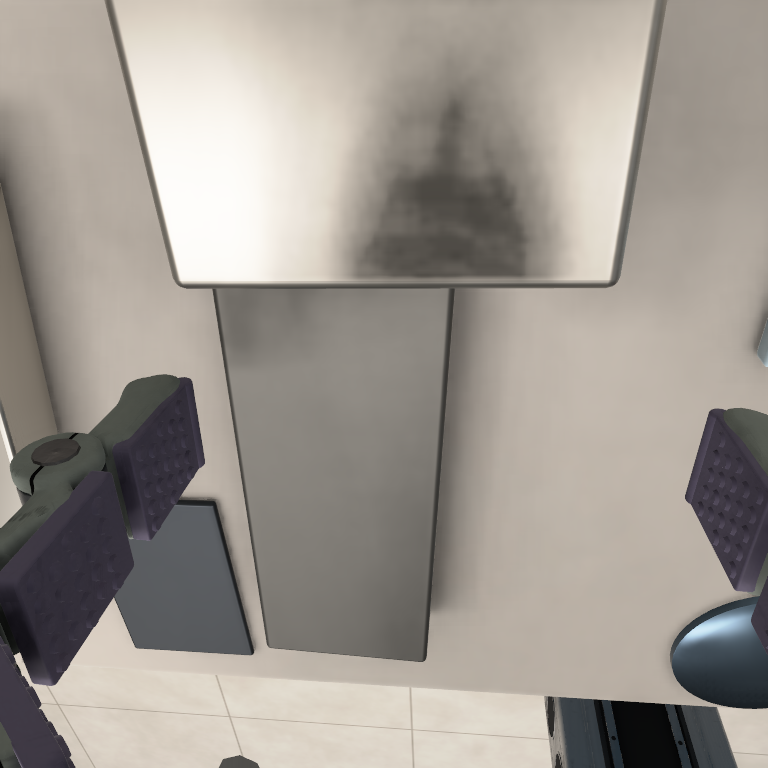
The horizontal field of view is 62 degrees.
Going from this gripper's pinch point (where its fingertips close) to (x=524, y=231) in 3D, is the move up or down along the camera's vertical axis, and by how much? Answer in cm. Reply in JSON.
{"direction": "up", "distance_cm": 3.1}

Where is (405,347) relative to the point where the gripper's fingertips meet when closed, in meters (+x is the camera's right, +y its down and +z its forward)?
(-0.006, -0.020, 0.023)

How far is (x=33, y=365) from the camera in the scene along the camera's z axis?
19.7cm

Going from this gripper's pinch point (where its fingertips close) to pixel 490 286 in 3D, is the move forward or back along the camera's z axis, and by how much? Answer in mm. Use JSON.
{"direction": "back", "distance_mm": 50}

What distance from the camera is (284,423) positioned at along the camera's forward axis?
0.588ft

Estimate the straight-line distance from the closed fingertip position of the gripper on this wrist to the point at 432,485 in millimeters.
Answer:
51

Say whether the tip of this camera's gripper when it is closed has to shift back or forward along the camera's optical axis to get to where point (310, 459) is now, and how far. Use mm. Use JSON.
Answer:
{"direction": "forward", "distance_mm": 47}

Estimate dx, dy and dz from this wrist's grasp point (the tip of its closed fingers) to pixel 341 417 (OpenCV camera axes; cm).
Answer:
(-2.3, -0.2, 3.7)

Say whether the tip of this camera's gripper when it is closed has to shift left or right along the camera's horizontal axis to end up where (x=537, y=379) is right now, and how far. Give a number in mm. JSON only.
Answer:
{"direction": "right", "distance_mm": 33}

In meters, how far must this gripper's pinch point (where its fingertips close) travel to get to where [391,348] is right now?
0.032

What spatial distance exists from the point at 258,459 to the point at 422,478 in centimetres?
4.8

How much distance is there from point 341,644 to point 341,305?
138 millimetres

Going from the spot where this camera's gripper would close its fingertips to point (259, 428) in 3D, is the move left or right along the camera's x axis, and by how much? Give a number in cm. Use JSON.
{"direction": "left", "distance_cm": 4.7}

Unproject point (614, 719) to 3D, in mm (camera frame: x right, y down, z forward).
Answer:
(288, 419, 803)

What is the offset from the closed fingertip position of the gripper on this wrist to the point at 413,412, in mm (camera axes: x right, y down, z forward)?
(-4, -3, 34)

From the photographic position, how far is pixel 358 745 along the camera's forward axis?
213.4 centimetres

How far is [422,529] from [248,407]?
0.065m

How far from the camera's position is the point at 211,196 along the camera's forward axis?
8.6 cm

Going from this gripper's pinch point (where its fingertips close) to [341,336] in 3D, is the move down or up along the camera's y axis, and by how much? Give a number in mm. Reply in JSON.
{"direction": "up", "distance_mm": 23}

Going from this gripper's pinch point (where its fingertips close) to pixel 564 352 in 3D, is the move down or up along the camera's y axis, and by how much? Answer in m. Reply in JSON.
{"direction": "up", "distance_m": 0.020}
